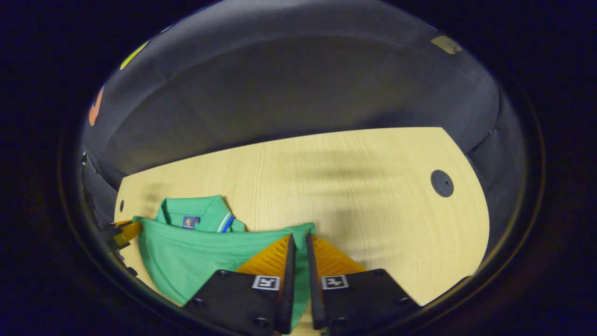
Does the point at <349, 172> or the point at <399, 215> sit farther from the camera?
The point at <349, 172> sits farther back.
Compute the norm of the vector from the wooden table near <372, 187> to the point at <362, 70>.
Roughly 7.4 inches in a straight line.
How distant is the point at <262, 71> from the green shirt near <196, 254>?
They're about 11.5 inches apart.
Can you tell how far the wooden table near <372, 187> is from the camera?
Close to 7.1 inches.
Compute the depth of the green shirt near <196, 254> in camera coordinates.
The camera is 5.3 inches from the green shirt near <196, 254>.
